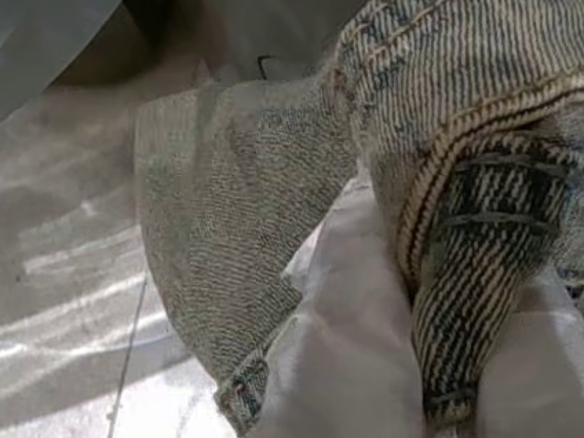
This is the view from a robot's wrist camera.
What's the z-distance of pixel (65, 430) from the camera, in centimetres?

76.5 cm.

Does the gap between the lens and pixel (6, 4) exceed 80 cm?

no

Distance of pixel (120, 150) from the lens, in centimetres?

The depth is 82.2 cm.

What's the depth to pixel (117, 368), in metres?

0.770 m from the camera.

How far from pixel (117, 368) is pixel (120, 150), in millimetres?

That's roughly 195 mm.

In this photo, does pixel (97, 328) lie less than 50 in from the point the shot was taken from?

yes

